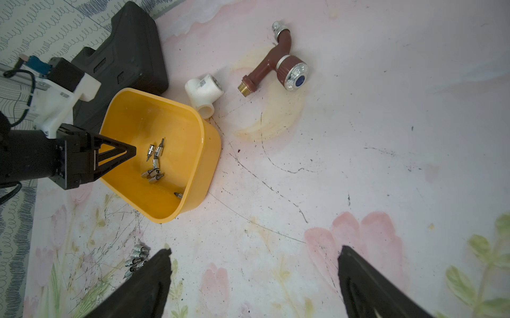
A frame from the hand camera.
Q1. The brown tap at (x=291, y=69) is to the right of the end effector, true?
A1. yep

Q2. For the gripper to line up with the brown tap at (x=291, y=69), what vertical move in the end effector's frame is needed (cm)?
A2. up 8 centimeters

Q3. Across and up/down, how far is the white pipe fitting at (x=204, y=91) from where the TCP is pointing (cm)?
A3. left 8 centimeters, then up 5 centimeters

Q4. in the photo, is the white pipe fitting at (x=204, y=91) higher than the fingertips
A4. yep

